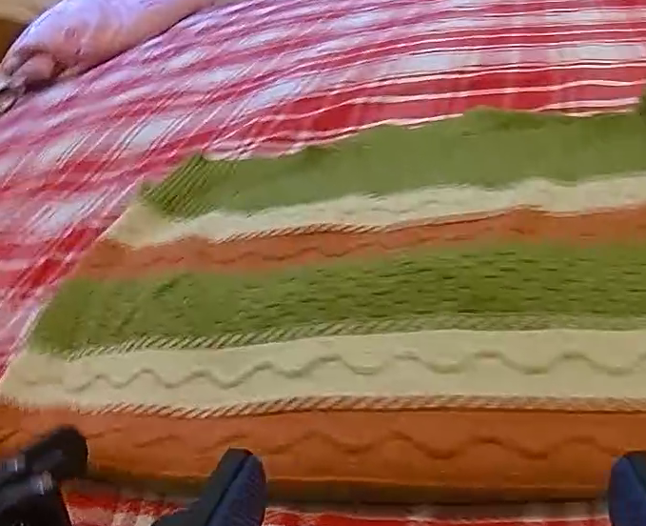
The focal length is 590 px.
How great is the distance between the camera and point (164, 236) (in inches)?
13.73

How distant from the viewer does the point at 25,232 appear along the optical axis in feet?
1.693

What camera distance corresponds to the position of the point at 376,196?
32.2 cm

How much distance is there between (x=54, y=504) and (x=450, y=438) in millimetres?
124

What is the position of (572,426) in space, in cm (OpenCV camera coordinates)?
(8.0, 5.3, 17.3)

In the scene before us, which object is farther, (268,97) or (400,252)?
(268,97)

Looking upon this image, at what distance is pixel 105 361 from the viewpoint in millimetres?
268

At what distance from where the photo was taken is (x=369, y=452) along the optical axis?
7.41 inches

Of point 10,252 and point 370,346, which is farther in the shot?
point 10,252

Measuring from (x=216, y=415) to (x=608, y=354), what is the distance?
0.150 metres

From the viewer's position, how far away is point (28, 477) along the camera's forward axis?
145 millimetres

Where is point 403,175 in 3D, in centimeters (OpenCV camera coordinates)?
(4.7, -5.2, 34.3)

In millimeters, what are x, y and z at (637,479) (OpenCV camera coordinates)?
(57, 40, 91)

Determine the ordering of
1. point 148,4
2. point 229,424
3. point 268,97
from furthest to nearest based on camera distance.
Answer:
point 148,4
point 268,97
point 229,424

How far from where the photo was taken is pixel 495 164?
0.330 metres

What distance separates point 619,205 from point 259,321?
0.592ft

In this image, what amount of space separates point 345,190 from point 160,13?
1292mm

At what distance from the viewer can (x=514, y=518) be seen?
6.56 inches

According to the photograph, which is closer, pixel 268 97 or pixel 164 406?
pixel 164 406

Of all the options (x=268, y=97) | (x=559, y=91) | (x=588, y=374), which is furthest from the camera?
(x=268, y=97)

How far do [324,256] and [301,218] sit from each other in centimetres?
4.2

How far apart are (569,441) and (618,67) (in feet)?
1.305

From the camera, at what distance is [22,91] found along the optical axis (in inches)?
48.13
